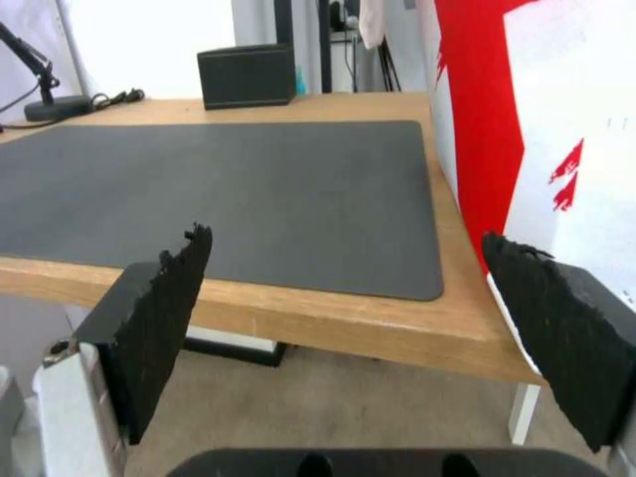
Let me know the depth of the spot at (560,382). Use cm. 9.1 centimetres.
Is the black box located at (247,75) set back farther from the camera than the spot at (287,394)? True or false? False.
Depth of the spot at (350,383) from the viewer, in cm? 116.0 centimetres.
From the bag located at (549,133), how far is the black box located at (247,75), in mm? 680 millimetres.
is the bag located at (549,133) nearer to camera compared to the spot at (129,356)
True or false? False.
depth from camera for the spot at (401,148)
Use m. 0.463 metres.
